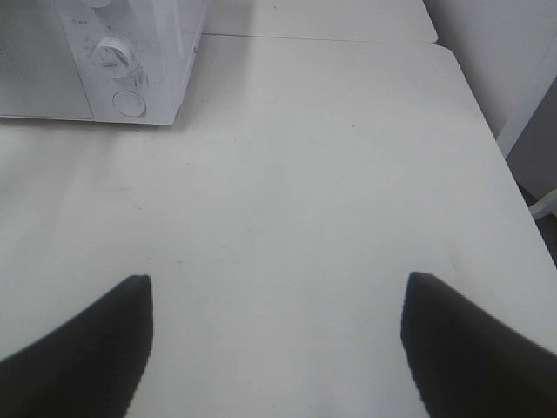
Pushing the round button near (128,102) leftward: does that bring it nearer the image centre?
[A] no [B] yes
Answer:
[A] no
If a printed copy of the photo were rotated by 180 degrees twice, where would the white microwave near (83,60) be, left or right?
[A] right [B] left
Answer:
[B] left
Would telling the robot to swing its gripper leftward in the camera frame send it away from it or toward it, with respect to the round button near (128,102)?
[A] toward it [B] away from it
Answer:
[A] toward it
